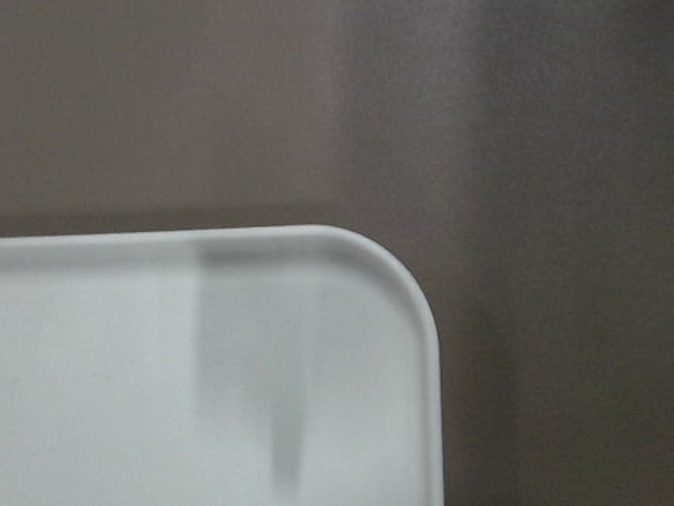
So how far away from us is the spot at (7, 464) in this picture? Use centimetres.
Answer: Around 20.9 cm.
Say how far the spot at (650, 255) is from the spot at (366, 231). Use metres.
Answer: I get 0.078 m.
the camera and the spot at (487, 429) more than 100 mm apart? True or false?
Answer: true
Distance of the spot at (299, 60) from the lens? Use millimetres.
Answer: About 190 mm.
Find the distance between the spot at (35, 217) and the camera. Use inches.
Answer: It's 8.3 in away.
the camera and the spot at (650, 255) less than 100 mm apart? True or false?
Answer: false
